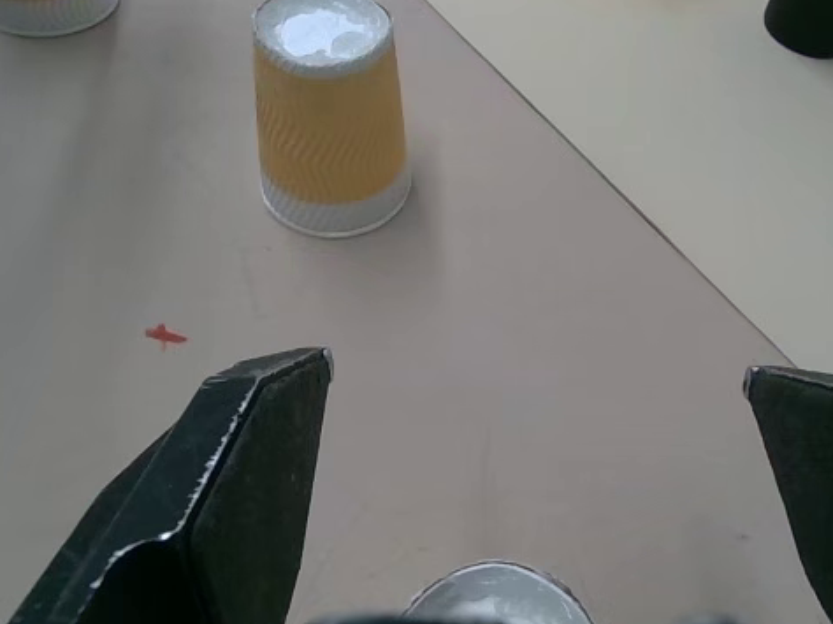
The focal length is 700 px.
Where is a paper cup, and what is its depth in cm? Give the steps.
Pixel: (336, 178)
Edges: (257, 117), (398, 103)
Size in the image = sqrt((398 - 257)^2 + (117 - 103)^2) = 142 px
Actual size ≈ 5.7 cm
Depth = focal length * actual size / size in the image = 700 * 5.7 / 142 = 28.1 cm
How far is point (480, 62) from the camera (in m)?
0.398
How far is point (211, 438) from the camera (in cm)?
6.7
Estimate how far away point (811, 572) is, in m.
0.086
